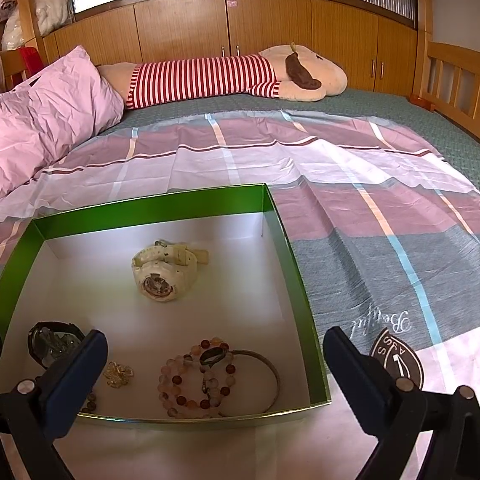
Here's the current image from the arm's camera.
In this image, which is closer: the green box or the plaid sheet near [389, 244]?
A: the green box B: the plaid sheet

A

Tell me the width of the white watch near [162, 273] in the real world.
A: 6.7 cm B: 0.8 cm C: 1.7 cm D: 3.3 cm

A

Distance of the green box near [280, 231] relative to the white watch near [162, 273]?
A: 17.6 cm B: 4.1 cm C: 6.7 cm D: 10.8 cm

D

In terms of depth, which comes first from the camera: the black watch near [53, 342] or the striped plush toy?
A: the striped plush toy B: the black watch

B

